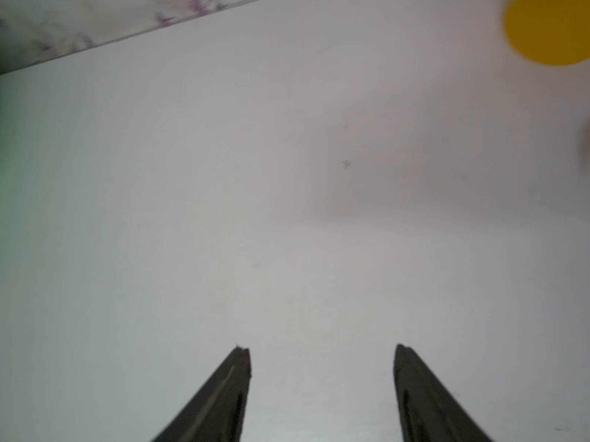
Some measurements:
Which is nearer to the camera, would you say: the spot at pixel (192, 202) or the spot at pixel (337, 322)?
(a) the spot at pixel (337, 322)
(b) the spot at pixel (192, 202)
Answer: a
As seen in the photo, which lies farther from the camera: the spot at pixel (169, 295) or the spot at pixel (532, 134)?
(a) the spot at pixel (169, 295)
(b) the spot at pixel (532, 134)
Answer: a
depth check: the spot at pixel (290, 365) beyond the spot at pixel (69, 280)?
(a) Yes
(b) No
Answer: b
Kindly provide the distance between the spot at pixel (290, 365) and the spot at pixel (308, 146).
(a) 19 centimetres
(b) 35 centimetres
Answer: a
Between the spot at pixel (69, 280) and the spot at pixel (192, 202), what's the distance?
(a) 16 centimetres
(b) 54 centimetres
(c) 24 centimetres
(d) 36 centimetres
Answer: a
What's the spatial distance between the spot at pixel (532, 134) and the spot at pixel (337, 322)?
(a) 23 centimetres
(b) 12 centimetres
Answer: a
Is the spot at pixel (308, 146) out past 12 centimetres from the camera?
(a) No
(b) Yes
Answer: b
